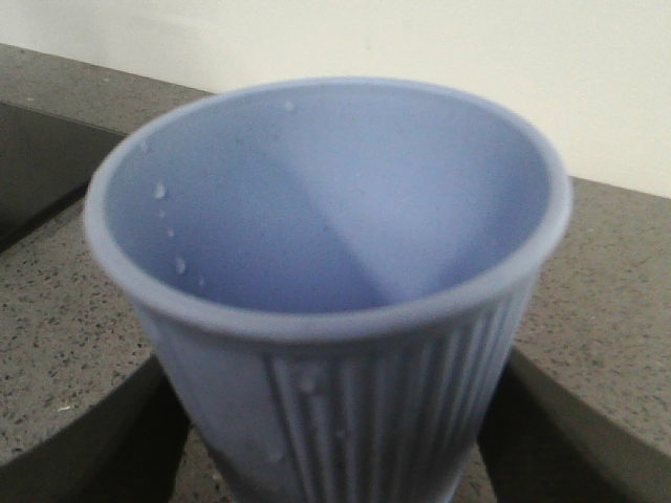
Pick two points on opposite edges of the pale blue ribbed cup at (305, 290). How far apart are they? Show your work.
Real size ≈ 5.6 cm
Endpoints: (124, 290), (531, 290)
Size in the image = 531 - 124 = 407 px
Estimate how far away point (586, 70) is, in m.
0.32
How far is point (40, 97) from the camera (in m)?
0.40
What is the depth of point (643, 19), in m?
0.30
